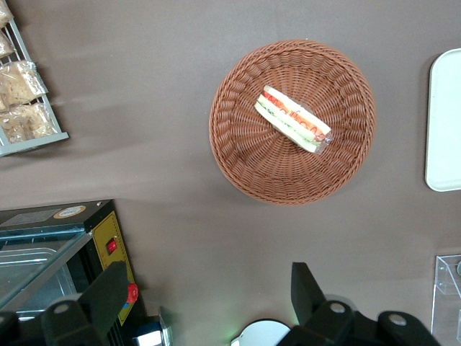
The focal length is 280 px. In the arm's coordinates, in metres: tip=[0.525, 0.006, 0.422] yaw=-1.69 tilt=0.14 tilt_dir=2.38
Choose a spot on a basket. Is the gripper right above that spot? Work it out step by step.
Basket: at (238, 151)
Where the gripper would land: (241, 146)
Error right in the image ~ -0.008 m
Error up in the image ~ -0.009 m
Image right, in the arm's axes = (cos(yaw), sin(yaw)) = (cos(-1.69), sin(-1.69)) = (-0.119, -0.993)
Image up, in the arm's axes = (-sin(yaw), cos(yaw)) = (0.993, -0.119)
Move = error right * image right + error up * image up = -0.008 * (-0.119, -0.993) + (-0.009) * (0.993, -0.119) = (-0.008, 0.009) m
Goal = tip + move = (0.525, 0.006) + (-0.008, 0.009) = (0.517, 0.015) m
Length of the move = sqrt((-0.008)**2 + 0.009**2) = 0.012 m
Lined up (within 0.02 m)? 0.012 < 0.02, so yes
